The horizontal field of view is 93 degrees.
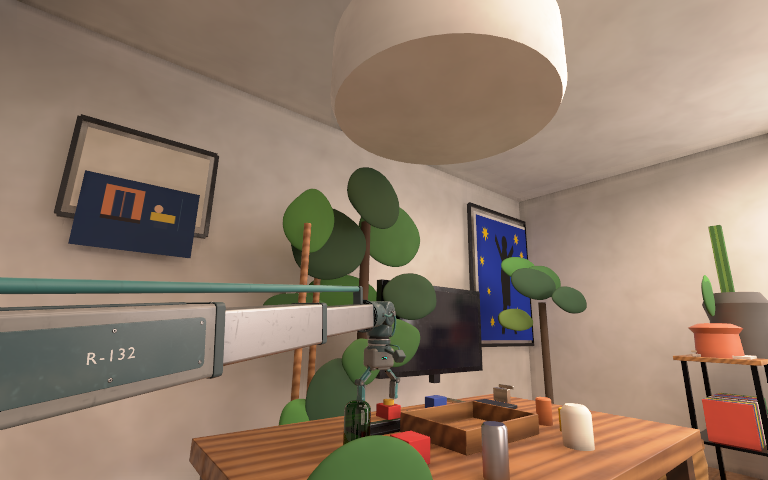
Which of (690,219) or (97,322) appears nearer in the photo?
(97,322)

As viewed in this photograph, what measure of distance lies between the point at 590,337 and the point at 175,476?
3817 millimetres

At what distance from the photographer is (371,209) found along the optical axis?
2057 millimetres

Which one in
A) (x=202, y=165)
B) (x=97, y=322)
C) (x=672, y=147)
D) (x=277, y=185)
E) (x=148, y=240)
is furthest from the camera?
(x=672, y=147)

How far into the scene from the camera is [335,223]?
2088mm

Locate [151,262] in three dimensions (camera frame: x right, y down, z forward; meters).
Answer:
(-1.351, 0.131, 2.122)

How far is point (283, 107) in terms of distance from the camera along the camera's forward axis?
2.843m

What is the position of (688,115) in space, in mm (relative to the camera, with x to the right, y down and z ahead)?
(2359, -965, 2830)

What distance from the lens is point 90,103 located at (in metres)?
2.070

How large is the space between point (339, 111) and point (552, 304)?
11.959 feet

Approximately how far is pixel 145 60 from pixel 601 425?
2.970 m

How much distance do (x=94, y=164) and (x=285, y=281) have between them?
4.204 ft

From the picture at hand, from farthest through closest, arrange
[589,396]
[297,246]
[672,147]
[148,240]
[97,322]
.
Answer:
1. [589,396]
2. [672,147]
3. [148,240]
4. [297,246]
5. [97,322]

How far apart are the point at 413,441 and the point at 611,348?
378.1cm

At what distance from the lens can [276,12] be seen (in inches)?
78.11

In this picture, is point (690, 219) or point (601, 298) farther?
point (601, 298)

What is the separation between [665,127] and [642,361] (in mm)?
2134

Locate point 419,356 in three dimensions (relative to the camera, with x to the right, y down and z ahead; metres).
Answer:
(0.229, 0.750, 2.351)

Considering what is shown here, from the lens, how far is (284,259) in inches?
103.74

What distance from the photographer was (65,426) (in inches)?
70.15

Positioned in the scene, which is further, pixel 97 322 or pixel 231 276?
pixel 231 276

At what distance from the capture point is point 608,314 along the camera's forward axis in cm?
376.0

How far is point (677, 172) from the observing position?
3495 millimetres
